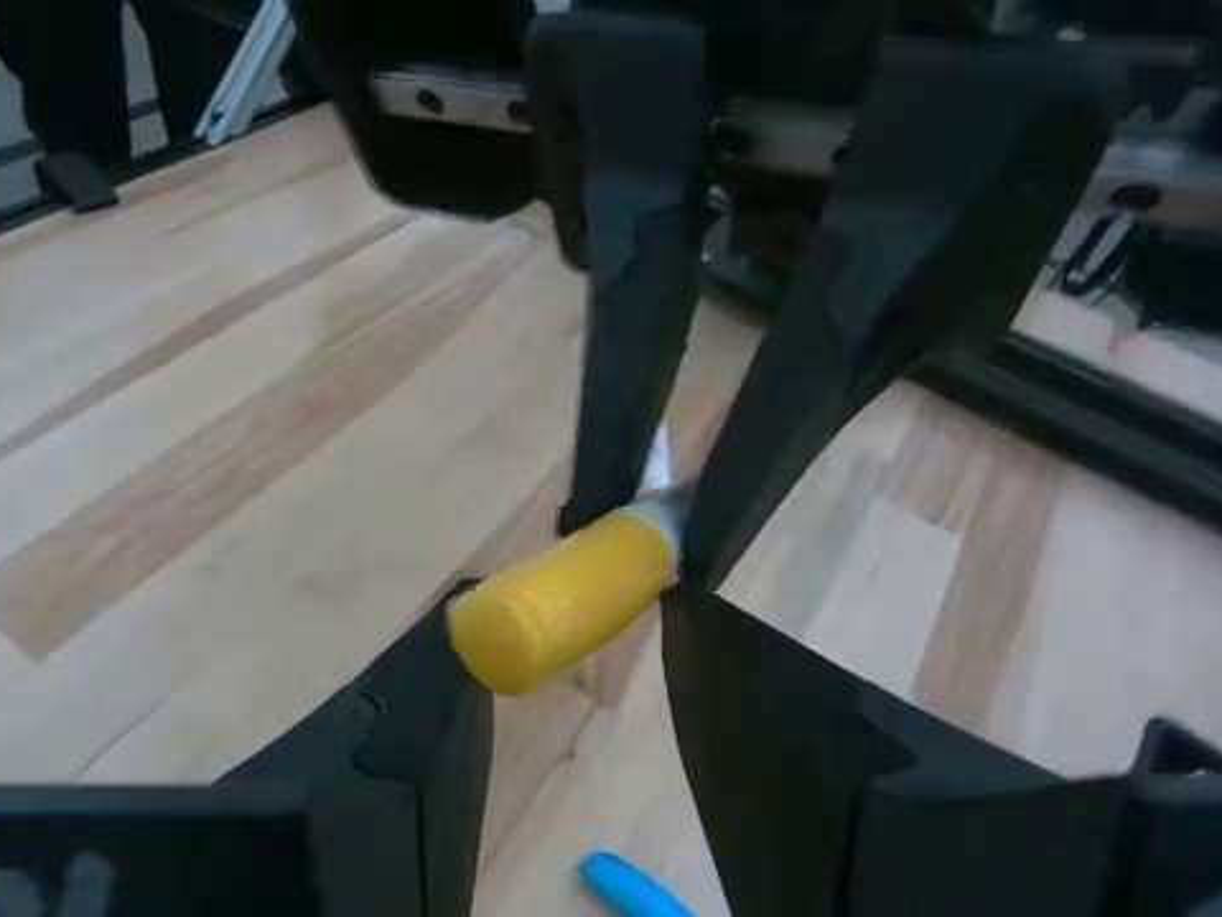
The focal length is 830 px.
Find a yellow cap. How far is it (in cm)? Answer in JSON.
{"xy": [551, 610], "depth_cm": 8.4}
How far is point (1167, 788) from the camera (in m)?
0.036
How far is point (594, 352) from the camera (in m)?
0.119
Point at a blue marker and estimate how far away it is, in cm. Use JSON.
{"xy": [612, 877], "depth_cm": 25.3}
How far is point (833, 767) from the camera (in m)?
0.062
